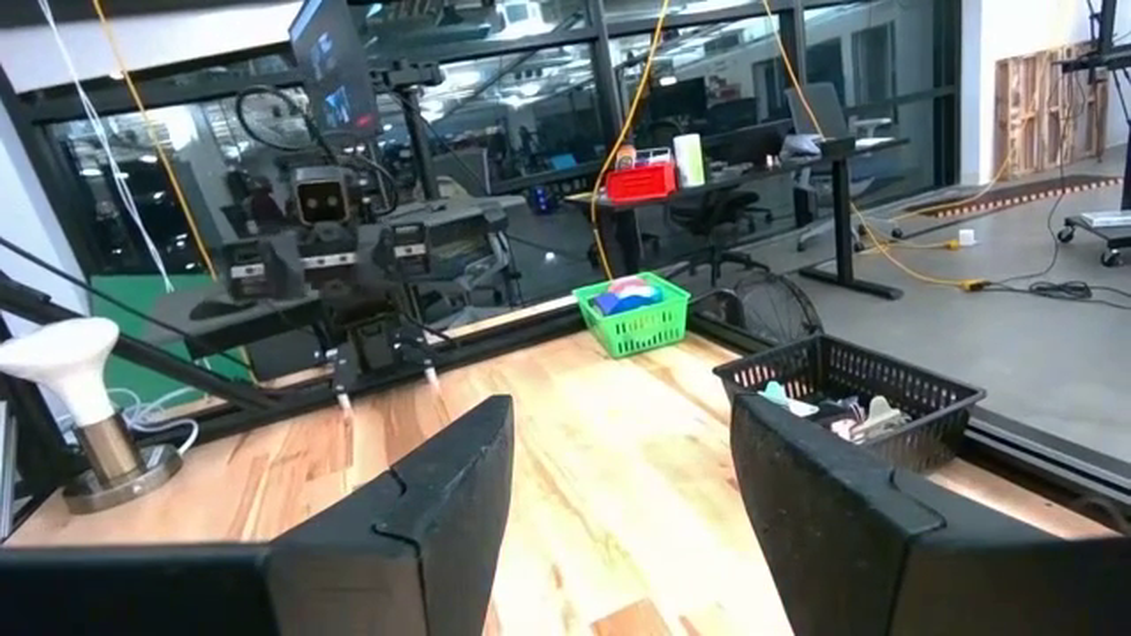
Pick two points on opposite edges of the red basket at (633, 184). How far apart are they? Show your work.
True size: about 32.0 cm
Edge pixels: (606, 188), (674, 178)
Size in pixels = sqrt((674 - 606)^2 + (188 - 178)^2) = 69 px
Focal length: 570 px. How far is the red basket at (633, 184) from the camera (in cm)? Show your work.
Distance from the camera = focal length * true size / size in pixels = 570 * 32.0 / 69 = 264.3 cm
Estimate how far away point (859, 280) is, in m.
3.373
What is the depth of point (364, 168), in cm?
56.1
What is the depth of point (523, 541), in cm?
39.5
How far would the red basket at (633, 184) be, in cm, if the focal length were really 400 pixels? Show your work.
Distance from the camera = focal length * true size / size in pixels = 400 * 32.0 / 69 = 185.5 cm
